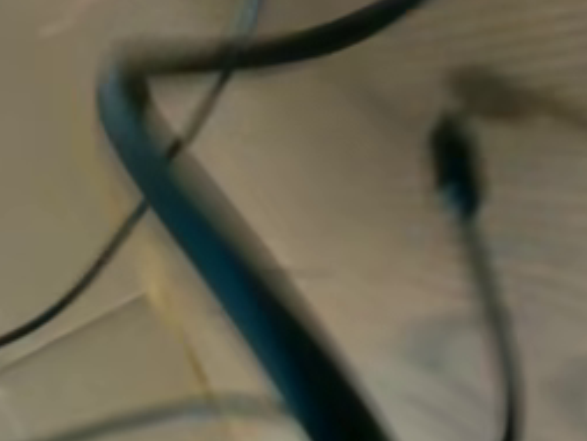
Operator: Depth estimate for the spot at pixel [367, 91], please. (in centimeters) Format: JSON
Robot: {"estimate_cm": 28.5}
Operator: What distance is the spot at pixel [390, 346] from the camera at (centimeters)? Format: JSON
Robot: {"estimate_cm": 37.0}
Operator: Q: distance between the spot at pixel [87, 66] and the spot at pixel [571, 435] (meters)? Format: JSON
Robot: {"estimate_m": 0.494}
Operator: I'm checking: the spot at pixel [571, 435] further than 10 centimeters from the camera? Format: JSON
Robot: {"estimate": true}
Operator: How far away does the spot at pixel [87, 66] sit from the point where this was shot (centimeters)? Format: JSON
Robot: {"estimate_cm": 63.1}
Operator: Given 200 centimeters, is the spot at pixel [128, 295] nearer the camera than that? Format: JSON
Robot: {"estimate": true}
